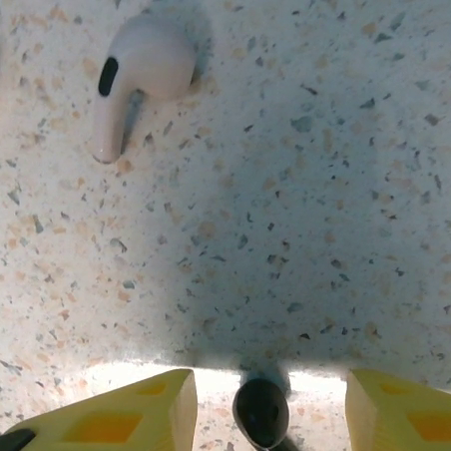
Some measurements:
To center the pale pink stemmed earbud at [134, 70] on the gripper's axis, what sideways and vertical motion is required? Answer in a sentence.
To point right at the pale pink stemmed earbud at [134, 70], I need to shift 1.1 inches to the left and 2.7 inches up.
How much more must the gripper move forward for its fingers to be level with the pale pink stemmed earbud at [134, 70]? Answer in a sentence.
The along-axis distance from the fingertips to the pale pink stemmed earbud at [134, 70] works out to 0.5 inches.
whats the distance to the small black stemmed earbud at [261, 409] from the gripper fingers
Reply in plain English.
Distance from the fingertips to the small black stemmed earbud at [261, 409]: 0.2 inches.
